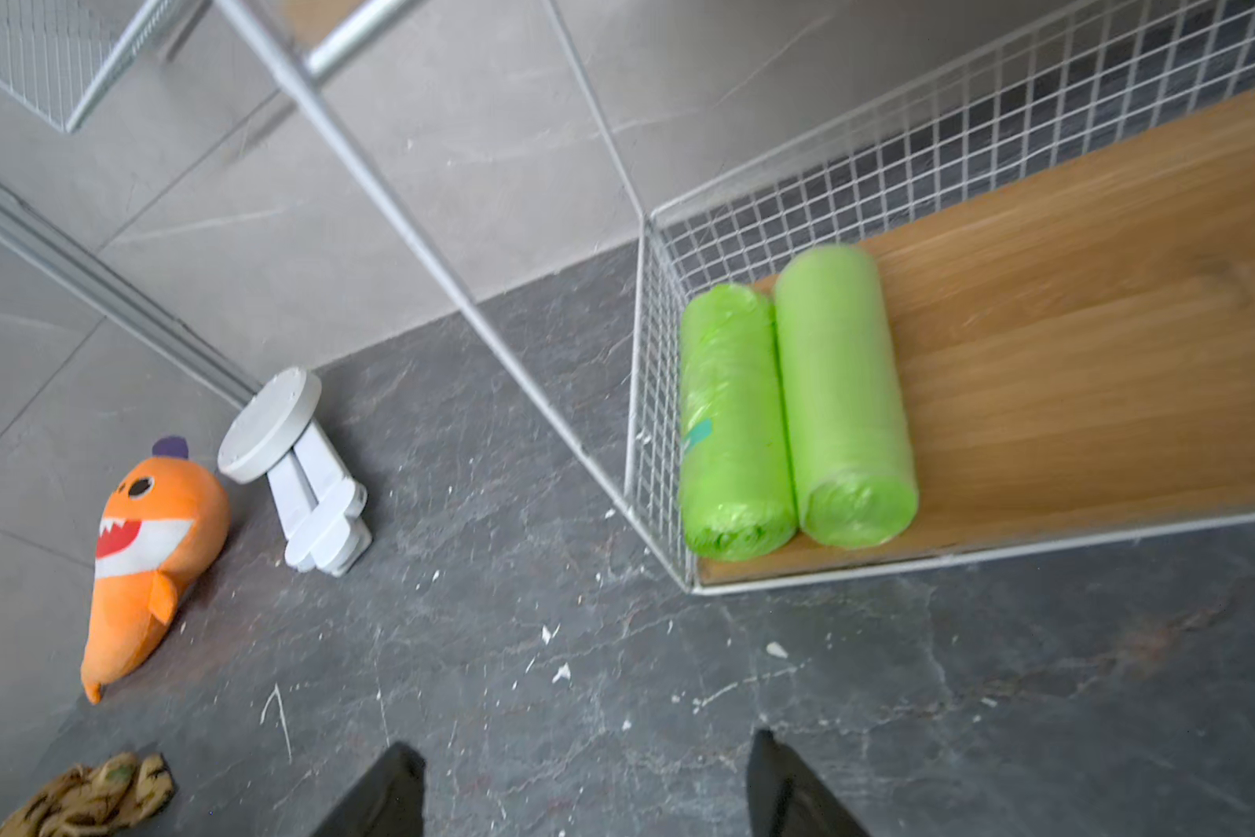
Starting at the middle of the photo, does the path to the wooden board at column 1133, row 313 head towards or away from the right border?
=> towards
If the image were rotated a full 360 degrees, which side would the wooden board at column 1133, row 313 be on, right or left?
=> right
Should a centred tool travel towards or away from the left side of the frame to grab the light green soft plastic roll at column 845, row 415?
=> away from
